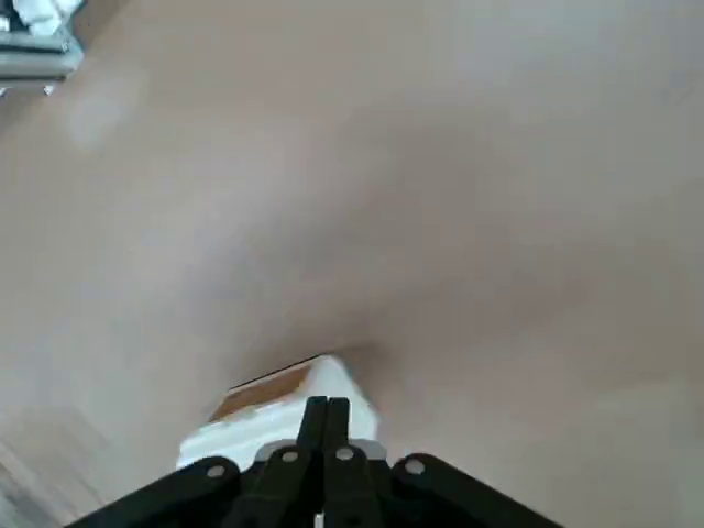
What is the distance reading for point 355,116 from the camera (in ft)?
1.441

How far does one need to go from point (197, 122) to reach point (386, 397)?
0.420 m

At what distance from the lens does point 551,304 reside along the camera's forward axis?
0.476 metres

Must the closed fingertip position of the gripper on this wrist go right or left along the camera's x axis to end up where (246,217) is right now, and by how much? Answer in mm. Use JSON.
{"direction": "left", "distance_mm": 120}

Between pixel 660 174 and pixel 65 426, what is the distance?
3.182ft

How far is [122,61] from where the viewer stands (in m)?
0.468

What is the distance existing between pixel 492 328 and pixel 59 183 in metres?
0.581

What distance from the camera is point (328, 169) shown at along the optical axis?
469 mm

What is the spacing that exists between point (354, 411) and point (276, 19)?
0.466 meters

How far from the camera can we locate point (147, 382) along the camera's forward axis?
672 mm

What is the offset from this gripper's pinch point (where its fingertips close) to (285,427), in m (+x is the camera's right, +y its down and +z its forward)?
(-0.066, 0.123, 0.310)

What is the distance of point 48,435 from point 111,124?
2.064 ft

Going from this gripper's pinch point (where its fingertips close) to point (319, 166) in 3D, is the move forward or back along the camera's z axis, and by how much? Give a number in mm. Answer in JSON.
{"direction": "forward", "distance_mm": 314}

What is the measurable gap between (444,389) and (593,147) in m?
0.332

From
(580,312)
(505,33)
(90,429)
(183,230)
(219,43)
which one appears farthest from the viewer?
(90,429)

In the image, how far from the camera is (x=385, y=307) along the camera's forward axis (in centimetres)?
52.4

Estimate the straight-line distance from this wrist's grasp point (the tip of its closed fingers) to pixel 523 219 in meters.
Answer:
0.359

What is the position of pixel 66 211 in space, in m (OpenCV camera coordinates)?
(-0.387, -0.073, 0.570)

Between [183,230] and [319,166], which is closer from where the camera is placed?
[319,166]

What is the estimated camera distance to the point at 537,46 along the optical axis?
14.96 inches

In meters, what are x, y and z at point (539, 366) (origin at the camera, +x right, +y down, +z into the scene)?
(0.224, 0.122, 0.511)

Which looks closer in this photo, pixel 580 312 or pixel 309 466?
pixel 309 466

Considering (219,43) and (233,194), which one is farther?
(233,194)

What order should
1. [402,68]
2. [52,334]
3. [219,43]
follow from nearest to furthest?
[402,68], [219,43], [52,334]

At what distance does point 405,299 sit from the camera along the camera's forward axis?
514mm

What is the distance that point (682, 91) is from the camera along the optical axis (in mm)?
370

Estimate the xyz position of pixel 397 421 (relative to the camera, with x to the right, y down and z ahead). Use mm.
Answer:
(62, 219, 596)
